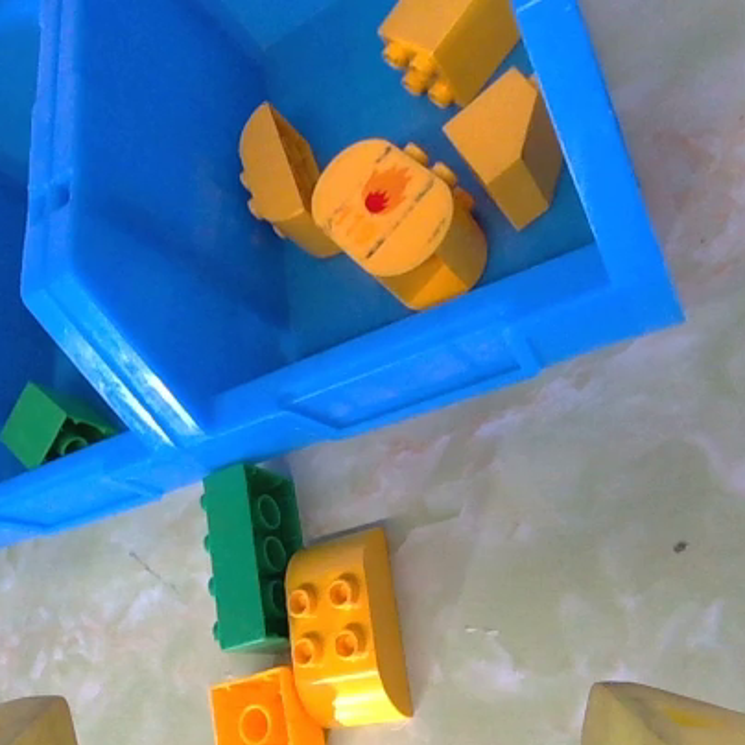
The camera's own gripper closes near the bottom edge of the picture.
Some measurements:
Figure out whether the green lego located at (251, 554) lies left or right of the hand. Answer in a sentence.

From the hand's current position, the green lego located at (251, 554) is to the left.

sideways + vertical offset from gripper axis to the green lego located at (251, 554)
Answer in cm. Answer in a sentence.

In gripper coordinates, pointing the fingers straight at the green lego located at (251, 554) calls for a shift of 2.3 centimetres to the left and 6.4 centimetres down.

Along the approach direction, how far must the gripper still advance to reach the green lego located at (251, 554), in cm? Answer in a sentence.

For the fingertips to be even with the green lego located at (251, 554), the arm must advance 13.6 centimetres.

